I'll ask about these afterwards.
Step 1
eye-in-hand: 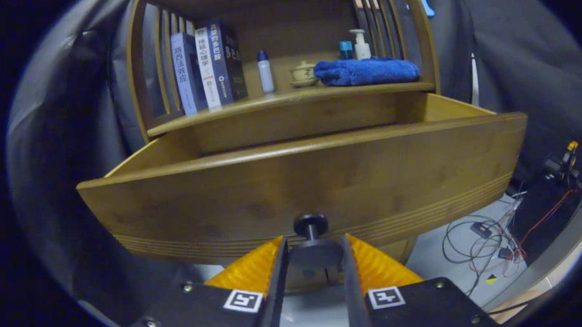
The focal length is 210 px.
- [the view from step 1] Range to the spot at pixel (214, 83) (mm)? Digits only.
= 447
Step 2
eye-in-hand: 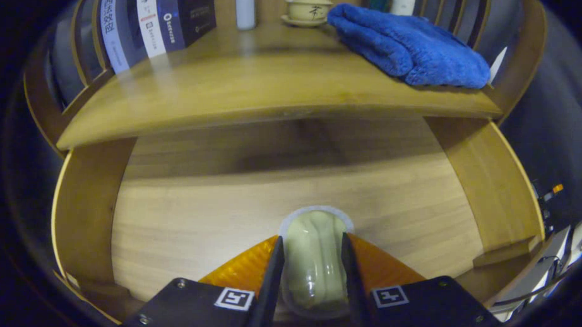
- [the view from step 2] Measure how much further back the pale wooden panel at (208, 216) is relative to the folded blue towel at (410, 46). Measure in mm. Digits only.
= 78
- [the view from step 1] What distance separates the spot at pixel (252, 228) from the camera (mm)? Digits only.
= 159
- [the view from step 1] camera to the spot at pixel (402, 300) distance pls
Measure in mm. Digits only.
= 51
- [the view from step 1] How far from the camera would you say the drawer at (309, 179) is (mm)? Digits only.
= 138
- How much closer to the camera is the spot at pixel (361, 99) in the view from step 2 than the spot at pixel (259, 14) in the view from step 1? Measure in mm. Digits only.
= 349
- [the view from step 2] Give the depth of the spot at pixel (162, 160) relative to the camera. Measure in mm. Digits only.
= 243
